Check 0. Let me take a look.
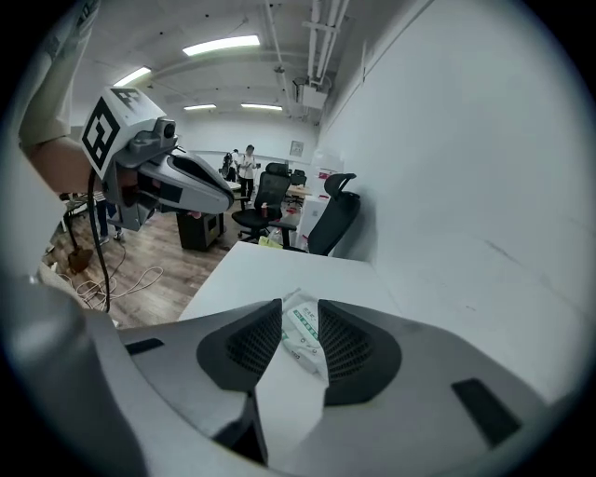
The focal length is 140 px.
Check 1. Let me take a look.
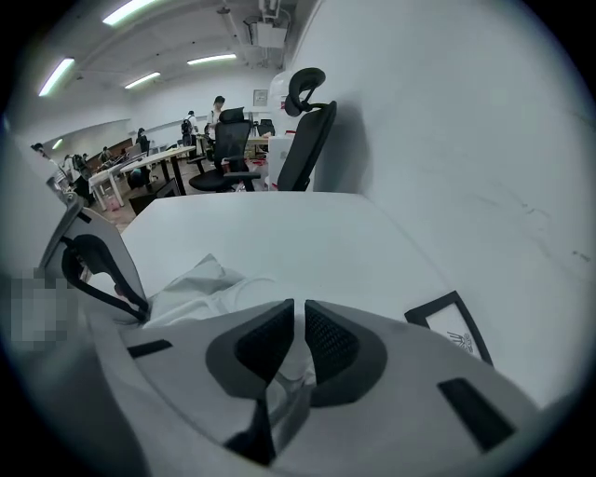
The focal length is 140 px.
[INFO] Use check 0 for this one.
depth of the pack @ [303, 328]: 0.3 m.
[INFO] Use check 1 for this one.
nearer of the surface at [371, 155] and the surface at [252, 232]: The surface at [252, 232].
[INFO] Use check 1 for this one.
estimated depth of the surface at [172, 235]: 0.2 m.
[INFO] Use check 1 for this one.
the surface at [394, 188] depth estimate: 0.3 m.
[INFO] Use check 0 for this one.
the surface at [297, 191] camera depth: 2.6 m.
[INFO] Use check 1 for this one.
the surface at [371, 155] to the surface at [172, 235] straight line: 0.5 m.
